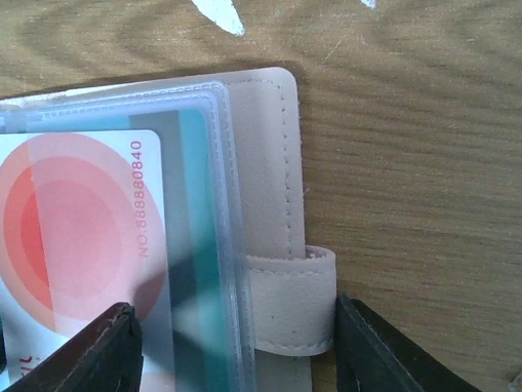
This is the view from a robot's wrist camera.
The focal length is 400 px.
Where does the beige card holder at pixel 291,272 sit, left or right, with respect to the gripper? Right, that's it.
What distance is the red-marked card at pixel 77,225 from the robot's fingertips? The fingertips are 4.6 cm from the red-marked card at pixel 77,225.
